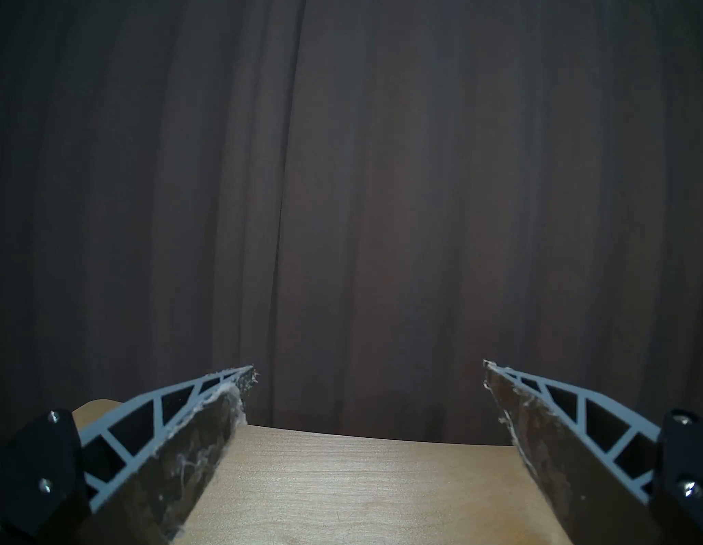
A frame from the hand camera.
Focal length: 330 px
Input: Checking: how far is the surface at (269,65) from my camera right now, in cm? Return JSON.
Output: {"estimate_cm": 80.0}
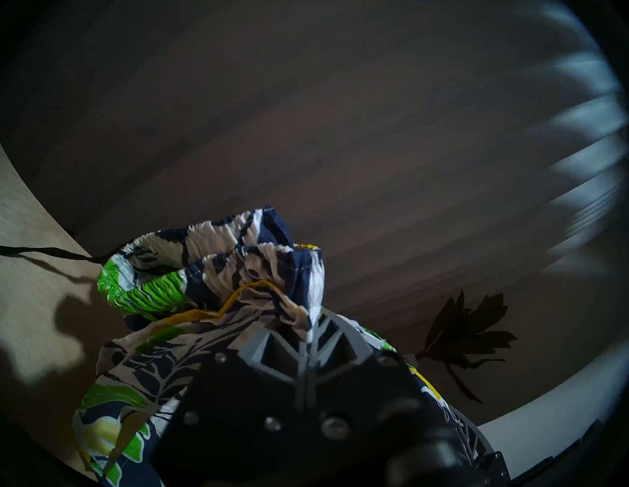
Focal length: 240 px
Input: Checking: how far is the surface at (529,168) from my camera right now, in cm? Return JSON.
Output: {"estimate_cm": 77.5}
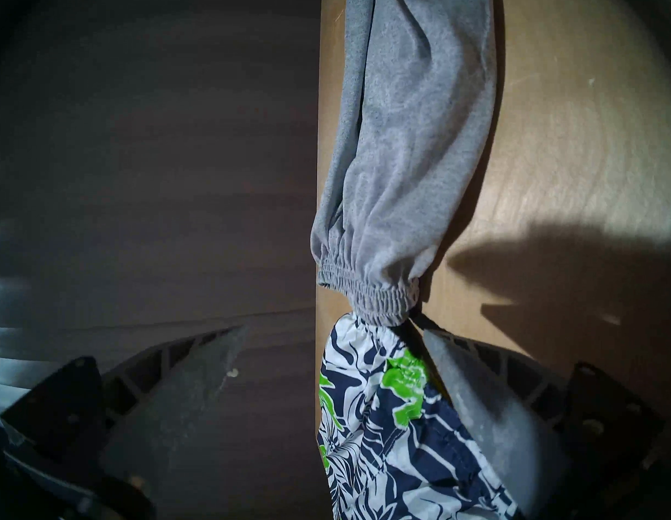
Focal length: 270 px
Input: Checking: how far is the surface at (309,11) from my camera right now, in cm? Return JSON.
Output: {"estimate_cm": 68.1}
